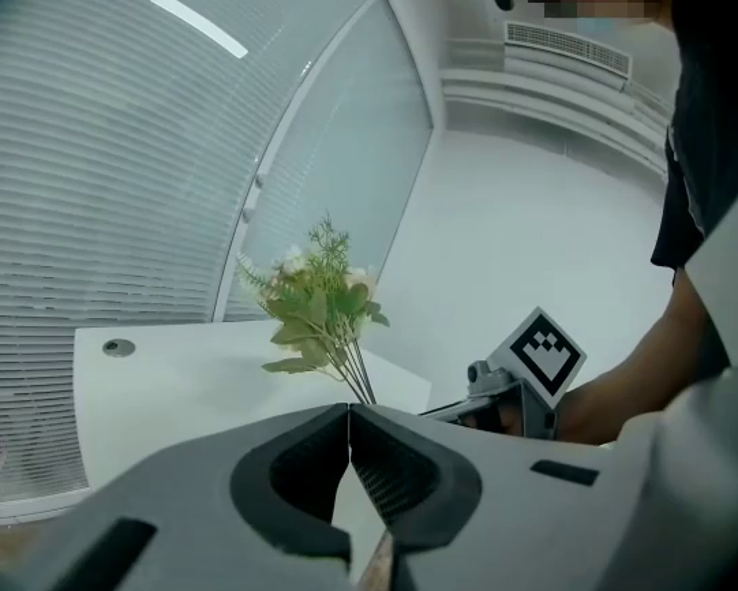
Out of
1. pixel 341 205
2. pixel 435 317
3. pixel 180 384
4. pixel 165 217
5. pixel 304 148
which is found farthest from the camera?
pixel 435 317

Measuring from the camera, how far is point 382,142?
37.22 inches

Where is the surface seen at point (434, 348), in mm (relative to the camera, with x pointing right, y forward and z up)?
(457, 1381, -365)

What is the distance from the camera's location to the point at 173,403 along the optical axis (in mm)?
215

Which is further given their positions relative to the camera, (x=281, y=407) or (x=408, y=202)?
(x=408, y=202)

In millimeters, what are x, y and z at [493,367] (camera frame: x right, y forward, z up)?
(126, 186, -71)

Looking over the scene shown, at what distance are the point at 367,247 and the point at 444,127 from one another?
143.4 cm

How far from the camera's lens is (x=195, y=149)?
1.086ft

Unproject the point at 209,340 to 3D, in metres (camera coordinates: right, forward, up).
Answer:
(-0.395, 0.418, -0.111)

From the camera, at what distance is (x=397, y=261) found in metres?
1.501

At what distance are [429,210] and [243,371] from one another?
1543 mm

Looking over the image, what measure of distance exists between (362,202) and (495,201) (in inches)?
42.34

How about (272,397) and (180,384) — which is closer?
(180,384)

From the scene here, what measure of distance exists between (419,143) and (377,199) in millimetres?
672

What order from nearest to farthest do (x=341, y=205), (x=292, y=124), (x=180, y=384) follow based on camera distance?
(x=180, y=384) < (x=292, y=124) < (x=341, y=205)

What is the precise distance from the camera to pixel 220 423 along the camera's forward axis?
233 millimetres

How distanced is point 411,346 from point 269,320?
1019mm

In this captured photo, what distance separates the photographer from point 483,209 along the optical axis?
1.382 m

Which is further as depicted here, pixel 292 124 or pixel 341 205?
pixel 341 205

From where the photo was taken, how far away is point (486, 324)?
1.304 metres

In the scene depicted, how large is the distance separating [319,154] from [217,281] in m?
0.566

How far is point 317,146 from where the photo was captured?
636 millimetres

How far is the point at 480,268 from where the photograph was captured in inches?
53.07
